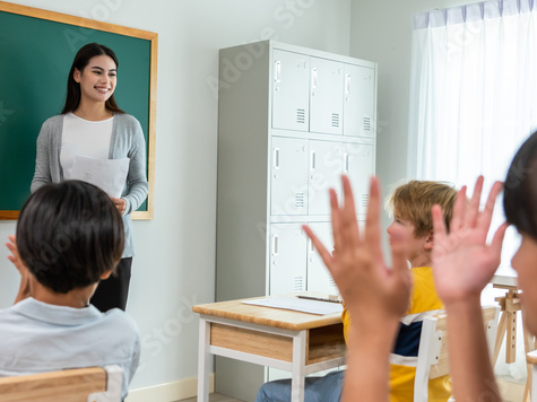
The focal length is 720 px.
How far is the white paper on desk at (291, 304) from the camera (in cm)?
274.6
